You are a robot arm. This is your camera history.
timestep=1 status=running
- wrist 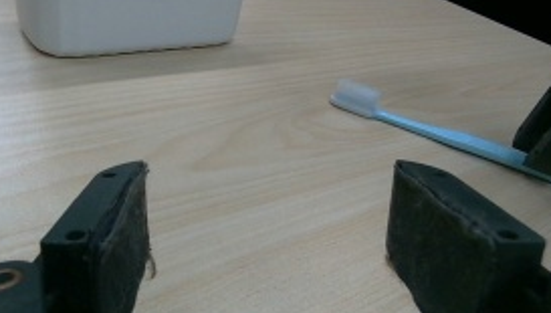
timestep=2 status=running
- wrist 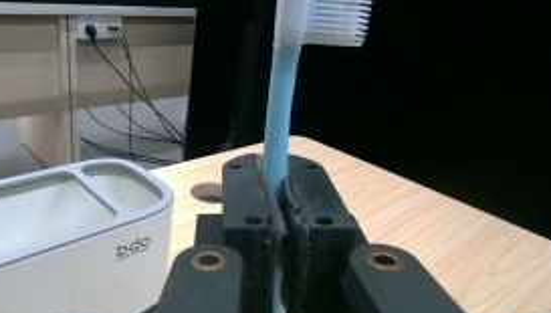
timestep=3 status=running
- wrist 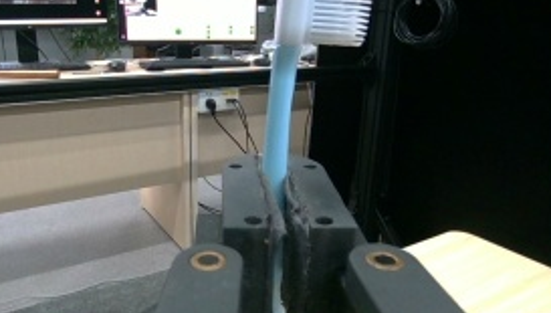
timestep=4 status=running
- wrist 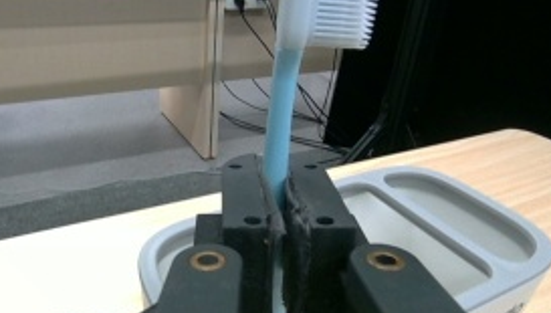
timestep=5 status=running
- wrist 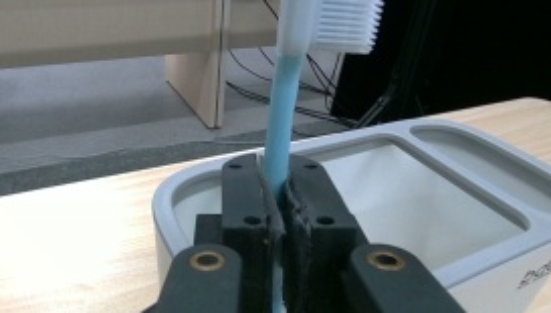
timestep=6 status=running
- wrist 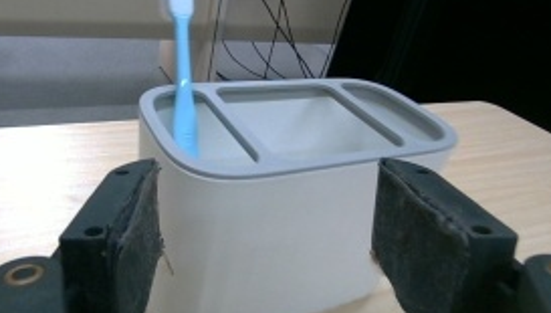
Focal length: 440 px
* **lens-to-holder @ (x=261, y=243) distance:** 18.1 centimetres
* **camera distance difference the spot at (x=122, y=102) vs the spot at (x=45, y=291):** 176.3 centimetres
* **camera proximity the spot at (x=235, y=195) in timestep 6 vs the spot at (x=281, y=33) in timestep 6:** the spot at (x=235, y=195) in timestep 6
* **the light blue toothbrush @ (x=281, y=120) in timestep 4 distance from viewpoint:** 9.5 centimetres
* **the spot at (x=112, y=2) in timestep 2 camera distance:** 109.0 centimetres
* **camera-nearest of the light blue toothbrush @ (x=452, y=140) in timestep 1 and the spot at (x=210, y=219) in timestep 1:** the spot at (x=210, y=219) in timestep 1
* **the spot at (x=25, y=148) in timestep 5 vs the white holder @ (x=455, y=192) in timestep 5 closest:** the white holder @ (x=455, y=192) in timestep 5
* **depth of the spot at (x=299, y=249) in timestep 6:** 19.9 centimetres
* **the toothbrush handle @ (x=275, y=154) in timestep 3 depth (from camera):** 9.8 centimetres
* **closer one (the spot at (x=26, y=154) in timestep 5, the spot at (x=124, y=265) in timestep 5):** the spot at (x=124, y=265) in timestep 5
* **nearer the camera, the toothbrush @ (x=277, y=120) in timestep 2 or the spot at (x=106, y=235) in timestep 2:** the toothbrush @ (x=277, y=120) in timestep 2
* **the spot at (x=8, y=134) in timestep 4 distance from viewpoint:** 182.9 centimetres
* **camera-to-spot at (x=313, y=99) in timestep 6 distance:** 25.3 centimetres
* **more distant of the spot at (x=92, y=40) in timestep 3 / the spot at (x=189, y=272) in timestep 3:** the spot at (x=92, y=40) in timestep 3
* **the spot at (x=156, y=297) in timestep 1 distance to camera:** 14.0 centimetres
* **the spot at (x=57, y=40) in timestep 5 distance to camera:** 132.4 centimetres
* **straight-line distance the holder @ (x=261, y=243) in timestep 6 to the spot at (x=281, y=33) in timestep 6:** 168.7 centimetres
